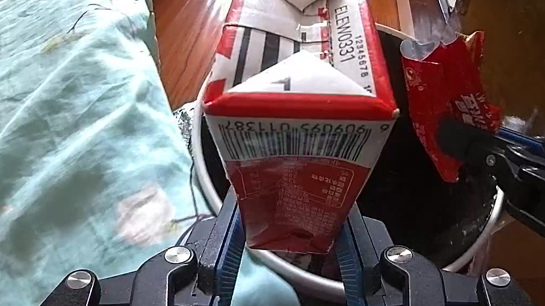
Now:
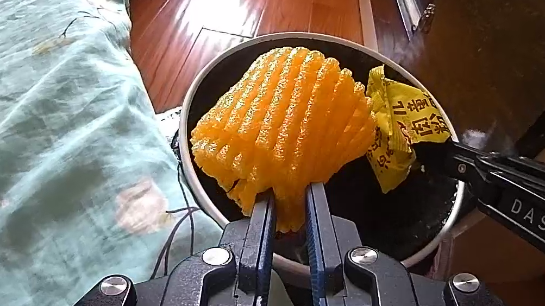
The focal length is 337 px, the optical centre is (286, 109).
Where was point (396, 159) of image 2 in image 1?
moved
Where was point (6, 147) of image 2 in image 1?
[10, 151]
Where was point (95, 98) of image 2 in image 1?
[102, 96]
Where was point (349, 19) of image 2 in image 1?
[384, 2]
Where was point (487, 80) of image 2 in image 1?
[529, 65]
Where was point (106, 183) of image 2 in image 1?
[108, 189]
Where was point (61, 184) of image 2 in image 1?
[63, 190]
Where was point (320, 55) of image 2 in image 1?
moved
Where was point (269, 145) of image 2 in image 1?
moved
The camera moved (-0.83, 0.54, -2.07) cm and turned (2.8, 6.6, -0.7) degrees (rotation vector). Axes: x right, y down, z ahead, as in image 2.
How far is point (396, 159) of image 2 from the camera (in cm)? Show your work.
In image 1: it moved, so can't triangulate
Estimated depth ≈ 16.3 cm
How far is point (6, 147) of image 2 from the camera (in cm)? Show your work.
In image 1: (10, 151)
Lens distortion: too large to triangulate
Estimated depth ≈ 13.2 cm
